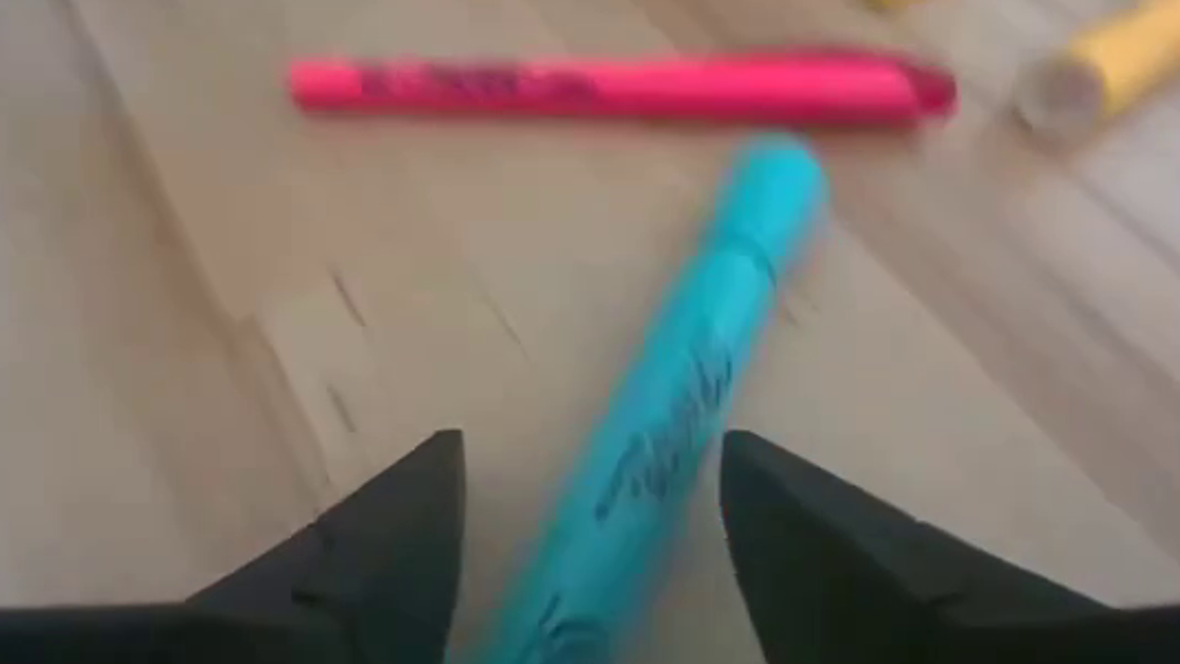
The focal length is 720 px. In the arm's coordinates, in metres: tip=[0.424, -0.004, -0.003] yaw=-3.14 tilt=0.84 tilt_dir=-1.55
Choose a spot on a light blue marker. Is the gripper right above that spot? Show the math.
Light blue marker: at (682, 389)
Where the gripper would land: (601, 460)
Error right in the picture ≈ 0.012 m
Error up in the picture ≈ 0.010 m
Picture right, in the arm's axes = (cos(yaw), sin(yaw)) = (cos(-3.14), sin(-3.14)) = (-1.000, -0.002)
Picture up, in the arm's axes = (-sin(yaw), cos(yaw)) = (0.002, -1.000)
Move = error right × picture right + error up × picture up = 0.012 × (-1.000, -0.002) + 0.010 × (0.002, -1.000) = (-0.012, -0.010) m
New position = tip + move = (0.424, -0.004) + (-0.012, -0.010) = (0.412, -0.014) m
Distance to move = √((-0.012)² + (-0.010)²) = 0.016 m
Lined up (within 0.02 m)? 0.016 < 0.02, so yes
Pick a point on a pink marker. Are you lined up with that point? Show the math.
Pink marker: at (603, 89)
Where the gripper would land: (601, 460)
Error right in the picture ≈ 0.003 m
Error up in the picture ≈ 0.078 m
Picture right, in the arm's axes = (cos(yaw), sin(yaw)) = (cos(-3.14), sin(-3.14)) = (-1.000, -0.002)
Picture up, in the arm's axes = (-sin(yaw), cos(yaw)) = (0.002, -1.000)
Move = error right × picture right + error up × picture up = 0.003 × (-1.000, -0.002) + 0.078 × (0.002, -1.000) = (-0.003, -0.078) m
New position = tip + move = (0.424, -0.004) + (-0.003, -0.078) = (0.421, -0.082) m
Distance to move = √((-0.003)² + (-0.078)²) = 0.078 m
Lined up (within 0.02 m)? 0.078 ≥ 0.02, so no
